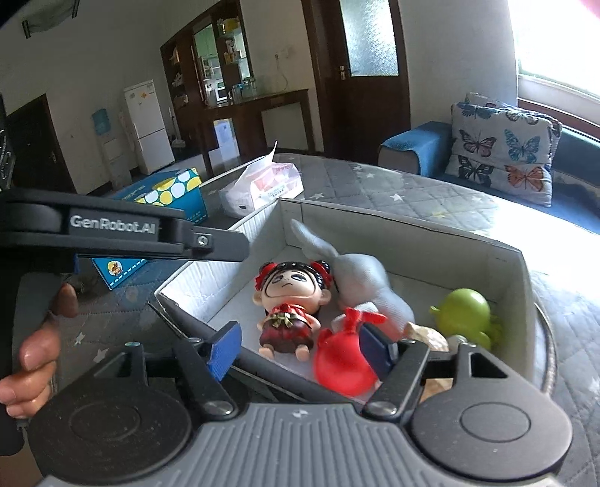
Question: Find the distance between point (x=222, y=224) and the camera. Tell me briefly.
Answer: Depth: 0.451 meters.

Question: So is point (x=158, y=294) further from the camera than 0.5 meters, would you say? True or false?
Answer: false

Question: What's the camera's distance to point (x=191, y=363)? Tell me briefly.
Answer: Somewhere near 0.074 meters.

Question: How far do you reckon point (x=159, y=193) is from point (x=313, y=94)? Tell me briefly.
Answer: Approximately 2.253 meters.

Question: Estimate how far from the lens point (x=396, y=285) is. Tell me briefly.
Answer: Depth: 0.282 meters.

Question: Please tell me the depth of point (x=159, y=193) as seen from the camera. Tell me briefly.
Answer: Maybe 0.377 meters.

Question: Which is closer: point (x=313, y=94), point (x=234, y=268)? Tell me briefly.
Answer: Point (x=234, y=268), it seems.

Question: Compute the norm of the vector from point (x=234, y=268) to point (x=191, y=363). Tell me briefly.
Answer: About 0.222 meters, straight-line.

